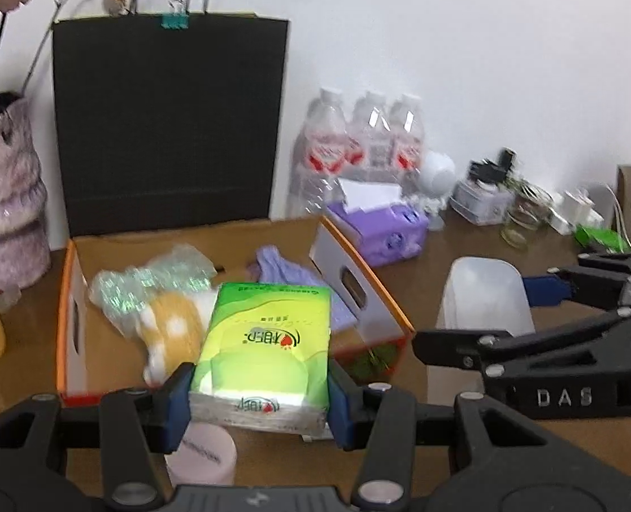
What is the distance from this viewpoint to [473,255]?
0.704m

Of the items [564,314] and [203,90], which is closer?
[203,90]

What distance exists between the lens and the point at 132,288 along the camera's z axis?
1.372 feet

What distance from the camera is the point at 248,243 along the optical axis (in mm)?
544

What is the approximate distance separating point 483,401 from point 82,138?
44.2 centimetres

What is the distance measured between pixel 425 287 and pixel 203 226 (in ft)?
1.063

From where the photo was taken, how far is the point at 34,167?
0.414 metres

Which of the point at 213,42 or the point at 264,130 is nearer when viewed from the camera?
the point at 213,42

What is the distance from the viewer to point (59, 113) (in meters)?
0.362

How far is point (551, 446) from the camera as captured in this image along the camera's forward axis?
0.226 feet

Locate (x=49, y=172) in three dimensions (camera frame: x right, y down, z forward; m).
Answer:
(-0.358, -0.118, 0.486)

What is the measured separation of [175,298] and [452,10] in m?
0.626

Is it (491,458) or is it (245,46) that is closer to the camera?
(491,458)

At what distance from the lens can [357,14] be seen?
1.813ft

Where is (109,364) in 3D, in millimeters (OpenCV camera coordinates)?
(-213, 115, 394)

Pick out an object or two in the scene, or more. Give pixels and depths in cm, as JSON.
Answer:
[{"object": "green tissue pack", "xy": [263, 348], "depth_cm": 14.5}, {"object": "orange cardboard box", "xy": [68, 328], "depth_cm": 34.4}, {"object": "pink jar", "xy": [204, 455], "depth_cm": 28.5}, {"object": "black paper bag", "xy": [170, 125], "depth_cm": 42.5}]

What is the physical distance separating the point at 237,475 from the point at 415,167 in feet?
1.815

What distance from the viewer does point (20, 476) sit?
2.00 inches
